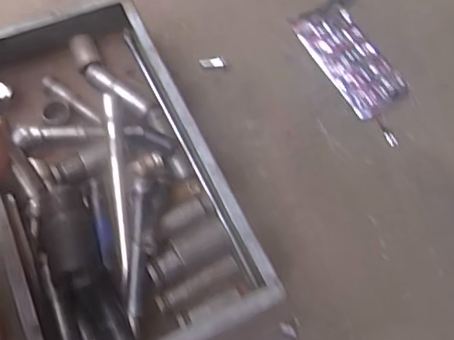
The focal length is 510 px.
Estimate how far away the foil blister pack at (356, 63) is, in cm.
61.0
